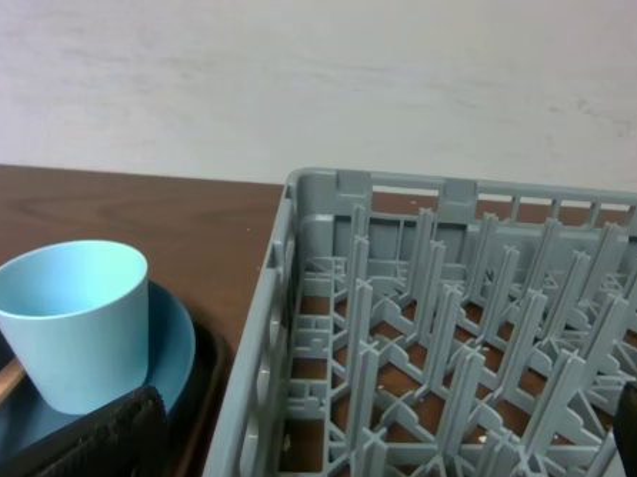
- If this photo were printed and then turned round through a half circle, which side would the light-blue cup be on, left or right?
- right
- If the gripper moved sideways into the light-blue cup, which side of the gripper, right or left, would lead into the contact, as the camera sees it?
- left
